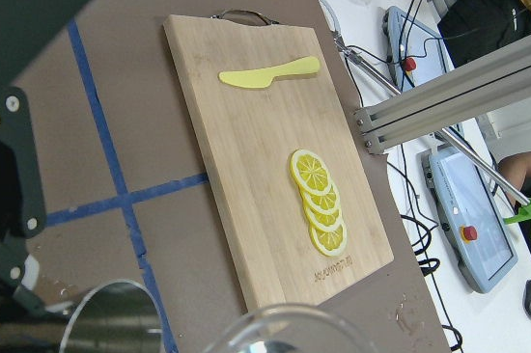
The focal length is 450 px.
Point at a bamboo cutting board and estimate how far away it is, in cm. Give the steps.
Pixel: (249, 129)
Edge pixels: (243, 25), (325, 299)
Span in the image = sqrt((325 - 243)^2 + (299 - 25)^2) = 286 px
Physical span: about 32.1 cm
Distance from the camera = focal length * physical span / span in the image = 450 * 32.1 / 286 = 50.5 cm
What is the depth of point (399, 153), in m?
0.90
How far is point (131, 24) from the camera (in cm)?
44.4
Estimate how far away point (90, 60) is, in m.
0.40
